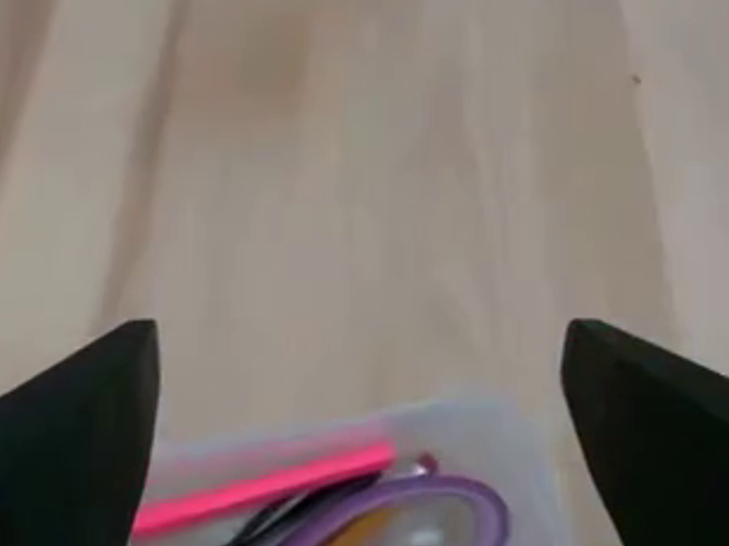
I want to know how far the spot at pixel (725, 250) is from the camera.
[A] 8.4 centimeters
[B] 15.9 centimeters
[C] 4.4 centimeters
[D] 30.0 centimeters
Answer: [D]
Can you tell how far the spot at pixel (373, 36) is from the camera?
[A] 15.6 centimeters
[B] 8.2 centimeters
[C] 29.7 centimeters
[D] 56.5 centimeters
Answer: [C]
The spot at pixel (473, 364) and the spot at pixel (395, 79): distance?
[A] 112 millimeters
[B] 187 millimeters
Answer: [A]
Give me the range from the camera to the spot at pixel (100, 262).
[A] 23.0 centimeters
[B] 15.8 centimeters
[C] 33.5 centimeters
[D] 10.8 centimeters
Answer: [A]
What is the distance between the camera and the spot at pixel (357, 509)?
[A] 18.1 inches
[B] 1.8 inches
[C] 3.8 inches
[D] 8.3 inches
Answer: [D]
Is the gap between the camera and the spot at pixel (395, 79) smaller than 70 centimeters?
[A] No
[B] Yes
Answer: [B]
